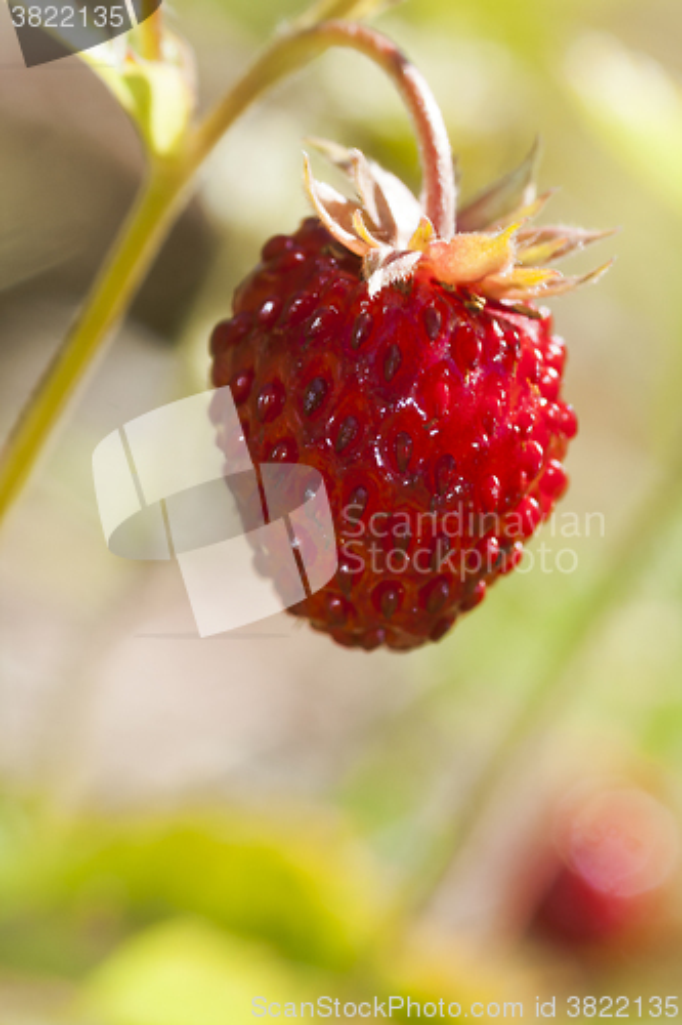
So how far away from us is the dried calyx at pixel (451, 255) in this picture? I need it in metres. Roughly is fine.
0.05 m

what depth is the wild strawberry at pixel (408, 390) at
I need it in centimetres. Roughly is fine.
5 cm

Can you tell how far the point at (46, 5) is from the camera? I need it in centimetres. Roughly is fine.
5 cm

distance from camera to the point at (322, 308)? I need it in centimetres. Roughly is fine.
5 cm

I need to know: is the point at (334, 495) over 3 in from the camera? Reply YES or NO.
NO

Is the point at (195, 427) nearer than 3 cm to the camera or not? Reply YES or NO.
NO

